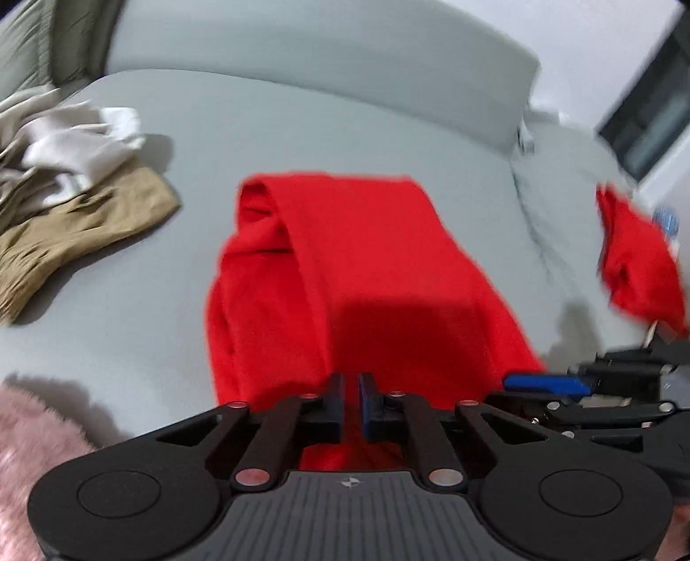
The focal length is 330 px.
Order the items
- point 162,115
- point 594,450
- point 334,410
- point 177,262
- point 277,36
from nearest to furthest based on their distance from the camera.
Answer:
point 594,450, point 334,410, point 177,262, point 162,115, point 277,36

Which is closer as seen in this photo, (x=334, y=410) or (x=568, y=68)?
(x=334, y=410)

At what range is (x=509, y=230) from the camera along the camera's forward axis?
439 mm

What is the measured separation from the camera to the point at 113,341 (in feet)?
0.578

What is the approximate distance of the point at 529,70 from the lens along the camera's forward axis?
0.504 metres

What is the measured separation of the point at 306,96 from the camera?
491mm

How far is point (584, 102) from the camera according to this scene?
610mm

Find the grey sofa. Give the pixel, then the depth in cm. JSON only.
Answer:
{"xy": [125, 278], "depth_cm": 20.5}

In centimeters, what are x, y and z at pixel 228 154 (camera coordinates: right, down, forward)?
(-12.8, -14.0, 33.0)

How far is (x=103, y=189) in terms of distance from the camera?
0.709 feet

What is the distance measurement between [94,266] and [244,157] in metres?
0.200

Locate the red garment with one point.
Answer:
(347, 265)

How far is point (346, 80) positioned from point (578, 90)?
2.006ft

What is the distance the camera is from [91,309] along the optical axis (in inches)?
7.14

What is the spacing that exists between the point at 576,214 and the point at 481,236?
22.7cm

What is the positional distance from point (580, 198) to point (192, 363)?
2.027 ft

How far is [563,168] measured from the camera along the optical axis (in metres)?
0.516

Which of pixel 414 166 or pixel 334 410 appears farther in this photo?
pixel 414 166

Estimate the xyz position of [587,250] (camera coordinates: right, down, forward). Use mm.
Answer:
(369, -51, 406)
